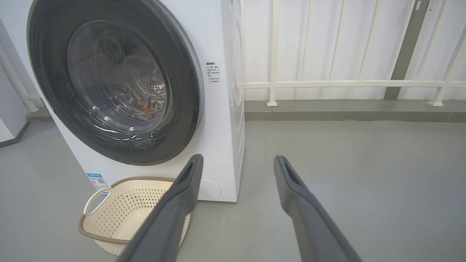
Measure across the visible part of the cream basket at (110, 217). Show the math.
Actual size ~ 22.6 cm
Edge pixels: (94, 240), (141, 177)
Apparent size = sqrt((141 - 94)**2 + (240 - 177)**2) = 79 px
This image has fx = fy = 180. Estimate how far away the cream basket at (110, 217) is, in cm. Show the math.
Depth = focal length * actual size / apparent size = 180 * 22.6 / 79 = 51.5 cm
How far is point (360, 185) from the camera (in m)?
0.695
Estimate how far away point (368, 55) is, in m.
1.120
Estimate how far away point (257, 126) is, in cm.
120.8
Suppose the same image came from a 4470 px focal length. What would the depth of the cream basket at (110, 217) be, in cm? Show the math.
Depth = focal length * actual size / apparent size = 4470 * 22.6 / 79 = 1278.8 cm
